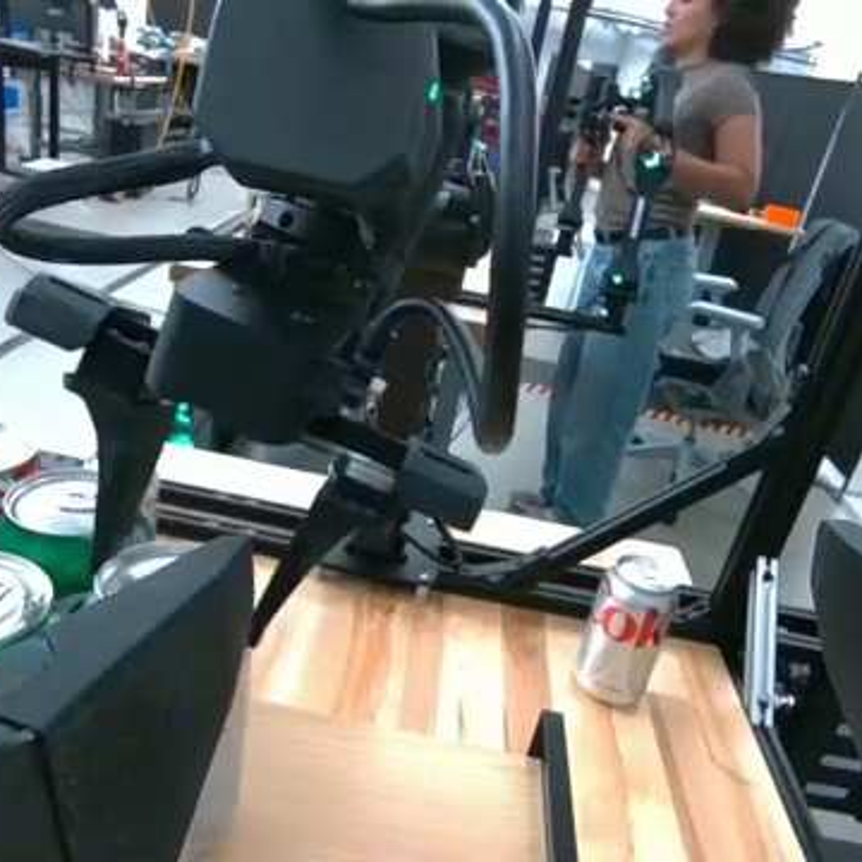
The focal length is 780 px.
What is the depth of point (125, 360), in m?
0.28
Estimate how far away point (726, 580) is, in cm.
75.6
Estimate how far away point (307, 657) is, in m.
0.66
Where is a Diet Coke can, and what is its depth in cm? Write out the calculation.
Pixel: (640, 587)
Edges: (601, 700), (650, 558)
Size in the image = sqrt((650 - 601)^2 + (700 - 558)^2) = 150 px
Physical size ≈ 13.1 cm
Depth = focal length * physical size / size in the image = 780 * 13.1 / 150 = 68.1 cm
